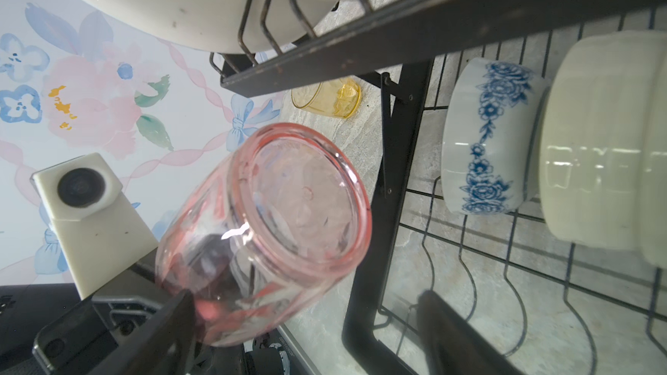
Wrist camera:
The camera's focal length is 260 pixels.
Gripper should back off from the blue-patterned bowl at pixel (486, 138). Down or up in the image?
Down
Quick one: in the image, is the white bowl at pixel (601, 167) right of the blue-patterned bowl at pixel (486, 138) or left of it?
Right
